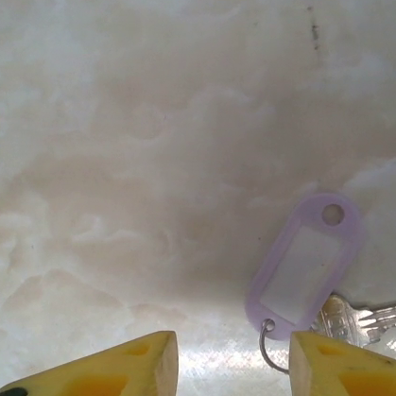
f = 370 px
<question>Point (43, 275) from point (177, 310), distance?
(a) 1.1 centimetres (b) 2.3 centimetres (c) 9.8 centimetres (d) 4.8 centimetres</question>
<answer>(d)</answer>
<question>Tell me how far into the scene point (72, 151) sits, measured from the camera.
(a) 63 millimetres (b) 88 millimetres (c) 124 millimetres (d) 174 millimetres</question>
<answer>(c)</answer>
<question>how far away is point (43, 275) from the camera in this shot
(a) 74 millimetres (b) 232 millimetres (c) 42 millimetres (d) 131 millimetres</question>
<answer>(d)</answer>
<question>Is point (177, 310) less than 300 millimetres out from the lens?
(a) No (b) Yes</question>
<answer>(b)</answer>
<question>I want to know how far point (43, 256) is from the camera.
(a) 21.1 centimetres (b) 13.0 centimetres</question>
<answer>(b)</answer>
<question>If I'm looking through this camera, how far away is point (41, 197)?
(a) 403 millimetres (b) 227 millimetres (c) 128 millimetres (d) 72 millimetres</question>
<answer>(c)</answer>
